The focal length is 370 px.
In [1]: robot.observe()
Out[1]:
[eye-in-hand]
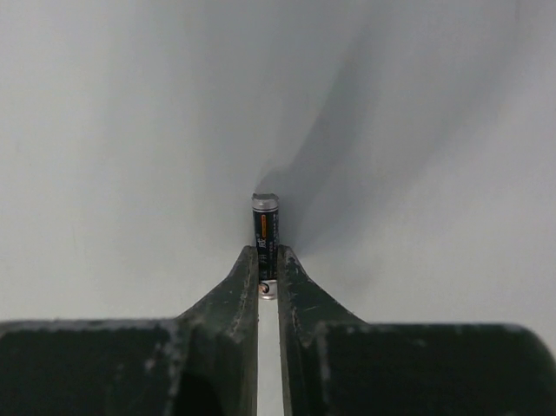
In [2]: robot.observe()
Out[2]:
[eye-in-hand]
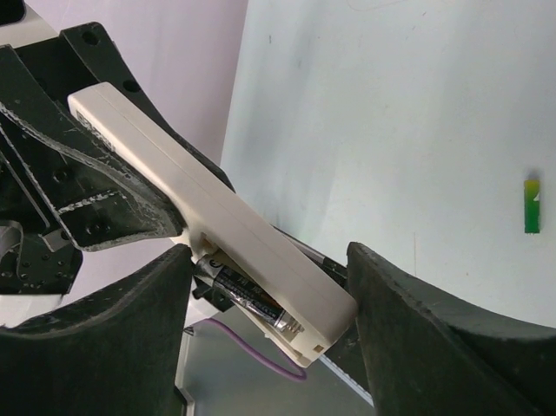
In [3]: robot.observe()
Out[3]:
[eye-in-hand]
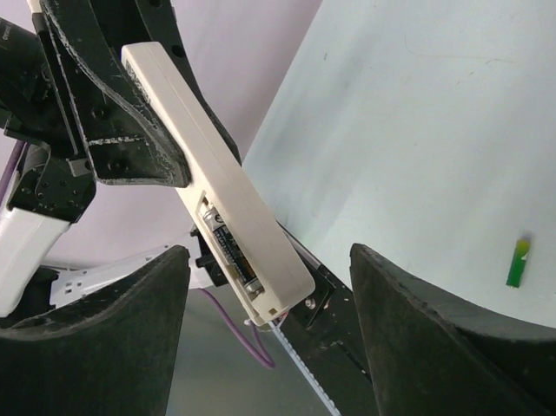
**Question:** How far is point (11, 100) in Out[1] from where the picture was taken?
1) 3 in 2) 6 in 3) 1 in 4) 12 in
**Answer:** 2)

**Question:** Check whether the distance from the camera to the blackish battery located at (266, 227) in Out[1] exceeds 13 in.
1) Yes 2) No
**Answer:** 2)

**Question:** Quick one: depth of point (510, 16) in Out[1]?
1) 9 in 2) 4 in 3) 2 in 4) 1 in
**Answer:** 2)

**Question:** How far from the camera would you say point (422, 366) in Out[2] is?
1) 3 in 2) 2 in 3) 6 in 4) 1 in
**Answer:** 1)

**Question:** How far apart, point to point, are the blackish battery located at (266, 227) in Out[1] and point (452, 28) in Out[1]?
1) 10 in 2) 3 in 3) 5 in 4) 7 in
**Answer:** 2)

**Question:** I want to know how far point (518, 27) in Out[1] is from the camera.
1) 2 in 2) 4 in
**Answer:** 2)

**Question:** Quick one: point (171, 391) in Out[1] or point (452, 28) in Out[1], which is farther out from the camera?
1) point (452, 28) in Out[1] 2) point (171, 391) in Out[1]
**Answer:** 1)

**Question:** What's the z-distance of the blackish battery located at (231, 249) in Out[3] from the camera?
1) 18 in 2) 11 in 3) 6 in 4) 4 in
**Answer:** 3)

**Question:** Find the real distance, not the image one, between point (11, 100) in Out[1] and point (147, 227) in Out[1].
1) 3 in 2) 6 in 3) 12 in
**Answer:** 1)

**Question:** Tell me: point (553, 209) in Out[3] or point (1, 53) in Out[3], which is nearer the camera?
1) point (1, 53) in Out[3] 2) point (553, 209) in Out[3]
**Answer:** 1)

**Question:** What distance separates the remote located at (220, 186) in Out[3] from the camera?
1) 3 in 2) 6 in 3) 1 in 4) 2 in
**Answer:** 2)

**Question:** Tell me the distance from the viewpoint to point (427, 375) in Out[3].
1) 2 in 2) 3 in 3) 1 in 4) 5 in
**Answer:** 2)

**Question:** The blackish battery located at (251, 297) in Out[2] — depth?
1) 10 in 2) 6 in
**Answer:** 2)

